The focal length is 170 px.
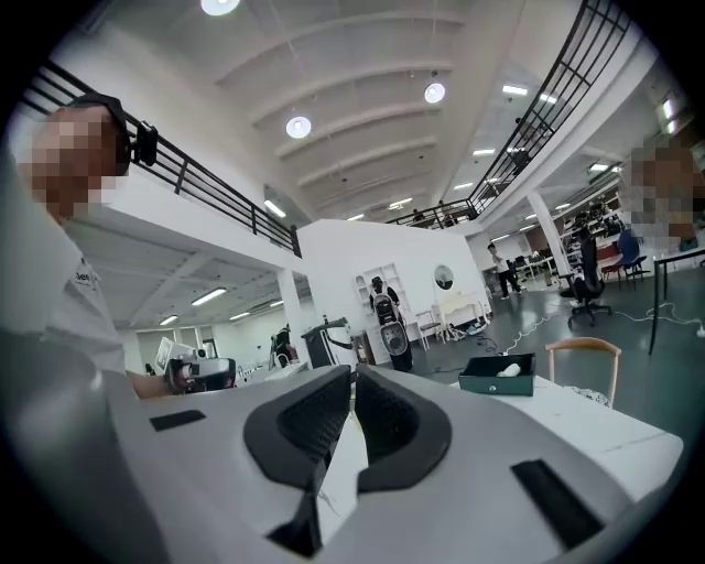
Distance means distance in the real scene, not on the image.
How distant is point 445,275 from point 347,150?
199.37 inches

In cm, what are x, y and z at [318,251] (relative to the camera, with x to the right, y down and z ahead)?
(-87.3, -79.8, 397.2)

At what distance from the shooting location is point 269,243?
2.733 meters

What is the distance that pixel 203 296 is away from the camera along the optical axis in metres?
2.708

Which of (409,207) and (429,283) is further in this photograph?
(409,207)

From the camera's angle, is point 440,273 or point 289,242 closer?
point 440,273

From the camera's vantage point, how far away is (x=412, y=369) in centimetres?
230.5

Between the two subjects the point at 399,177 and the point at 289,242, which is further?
the point at 399,177

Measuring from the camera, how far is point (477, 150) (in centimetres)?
463.5

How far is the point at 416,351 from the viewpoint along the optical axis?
2944 millimetres

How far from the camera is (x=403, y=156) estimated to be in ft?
17.877

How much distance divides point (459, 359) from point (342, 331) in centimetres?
179.1

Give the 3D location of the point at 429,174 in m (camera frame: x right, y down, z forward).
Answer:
(3.478, -5.152, 6.619)

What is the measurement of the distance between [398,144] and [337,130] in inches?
90.37

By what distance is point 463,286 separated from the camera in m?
3.330

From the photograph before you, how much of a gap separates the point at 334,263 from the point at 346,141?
4.174m

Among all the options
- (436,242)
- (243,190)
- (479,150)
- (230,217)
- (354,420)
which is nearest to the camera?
(354,420)

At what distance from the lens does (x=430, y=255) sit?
3496 millimetres

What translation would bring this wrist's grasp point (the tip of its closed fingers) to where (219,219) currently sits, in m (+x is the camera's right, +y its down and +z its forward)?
(-1.703, -0.874, 1.592)

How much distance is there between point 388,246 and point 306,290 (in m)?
3.377

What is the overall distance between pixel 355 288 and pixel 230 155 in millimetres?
3784

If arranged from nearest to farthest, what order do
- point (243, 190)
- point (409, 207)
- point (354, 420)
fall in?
point (354, 420), point (243, 190), point (409, 207)

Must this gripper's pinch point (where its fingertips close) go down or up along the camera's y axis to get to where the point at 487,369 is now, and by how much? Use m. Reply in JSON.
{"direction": "down", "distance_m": 0.269}

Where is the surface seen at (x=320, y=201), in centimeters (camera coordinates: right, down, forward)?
(-150.8, -362.5, 672.8)

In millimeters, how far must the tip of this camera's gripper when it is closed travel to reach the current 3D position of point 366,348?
3140

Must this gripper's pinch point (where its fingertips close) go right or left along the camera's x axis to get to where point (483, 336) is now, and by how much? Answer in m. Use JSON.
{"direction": "right", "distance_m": 2.204}

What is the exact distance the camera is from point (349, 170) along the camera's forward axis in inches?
219.72
